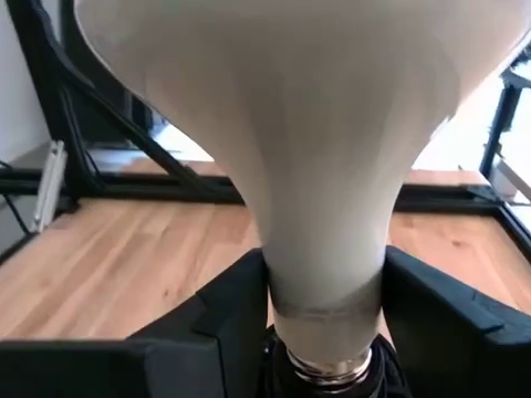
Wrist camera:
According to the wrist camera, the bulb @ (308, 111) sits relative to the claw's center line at 4.8 cm up.
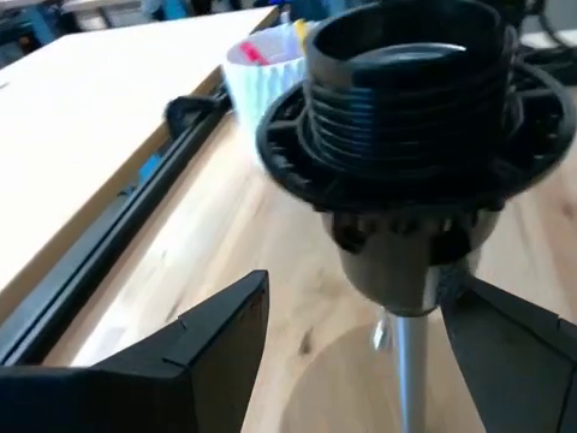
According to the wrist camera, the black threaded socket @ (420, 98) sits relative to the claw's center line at 5.2 cm up.
